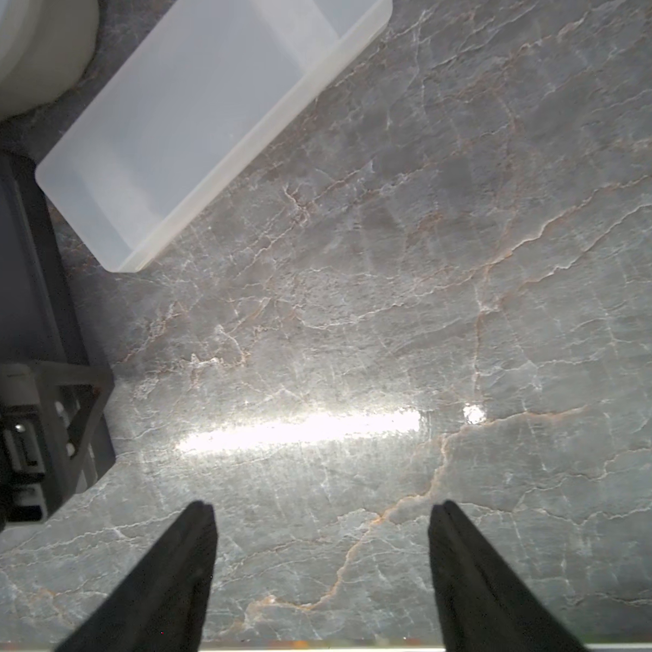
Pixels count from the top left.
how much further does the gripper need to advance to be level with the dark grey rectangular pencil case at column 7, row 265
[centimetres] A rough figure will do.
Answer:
About 13 cm.
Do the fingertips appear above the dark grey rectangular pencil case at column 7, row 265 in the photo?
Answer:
No.
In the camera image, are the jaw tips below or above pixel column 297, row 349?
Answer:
The jaw tips appear below pixel column 297, row 349 in the camera image.
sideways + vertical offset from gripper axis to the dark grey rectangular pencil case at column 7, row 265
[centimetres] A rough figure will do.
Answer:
Shift 17 cm left and 2 cm up.
